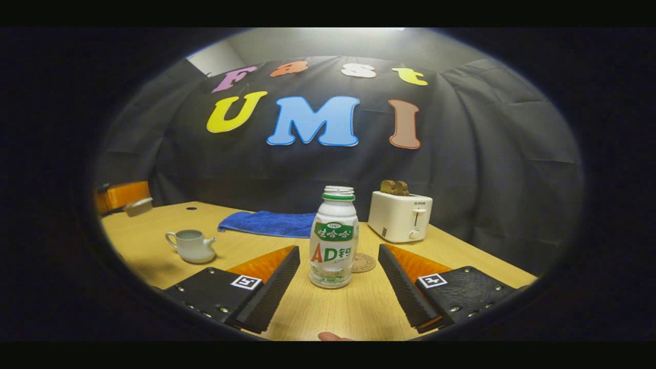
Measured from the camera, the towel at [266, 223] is 0.414 m away.
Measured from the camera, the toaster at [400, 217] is 0.363 m away.
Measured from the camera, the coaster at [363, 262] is 0.283 m away.
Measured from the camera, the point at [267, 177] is 0.576 m away.
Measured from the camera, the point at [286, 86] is 0.502 m away.
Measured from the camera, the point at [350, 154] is 0.553 m away.
